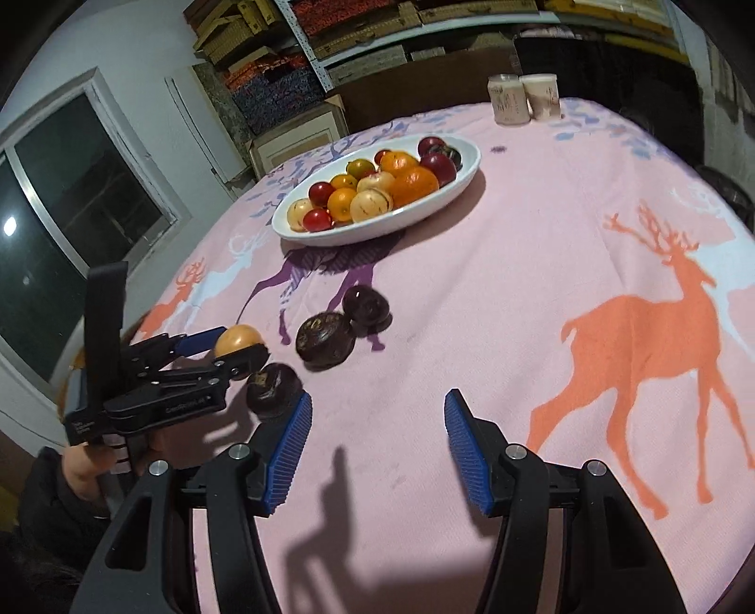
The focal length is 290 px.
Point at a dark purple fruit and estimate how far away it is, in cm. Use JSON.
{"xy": [326, 337], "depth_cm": 18.6}
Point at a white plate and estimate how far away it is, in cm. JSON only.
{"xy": [394, 220], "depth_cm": 22.7}
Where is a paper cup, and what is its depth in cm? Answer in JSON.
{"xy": [546, 107], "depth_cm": 33.2}
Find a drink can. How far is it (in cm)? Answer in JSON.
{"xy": [504, 88], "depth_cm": 32.5}
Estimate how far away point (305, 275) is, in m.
0.279
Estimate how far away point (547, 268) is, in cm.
17.5
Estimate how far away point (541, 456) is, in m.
0.109
